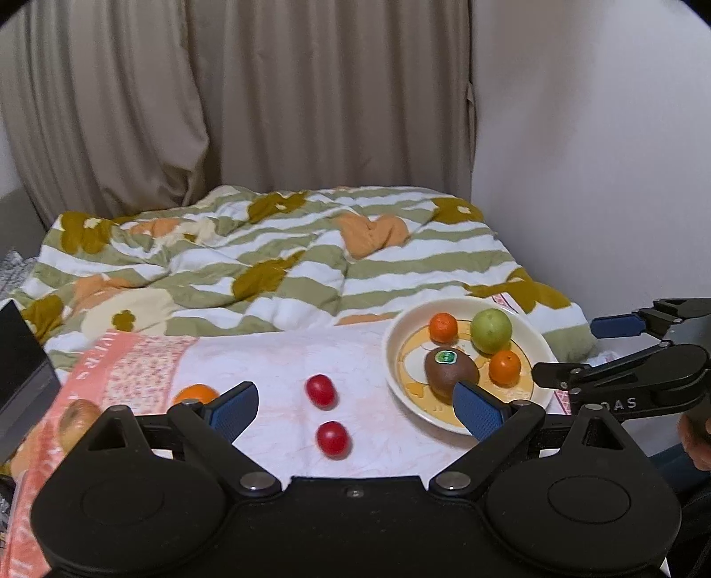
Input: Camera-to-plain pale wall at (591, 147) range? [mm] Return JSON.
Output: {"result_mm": 620}
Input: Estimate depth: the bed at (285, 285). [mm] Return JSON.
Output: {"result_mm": 726}
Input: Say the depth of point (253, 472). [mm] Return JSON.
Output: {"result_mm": 64}
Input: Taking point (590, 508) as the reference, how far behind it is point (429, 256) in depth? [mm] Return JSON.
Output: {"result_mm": 848}
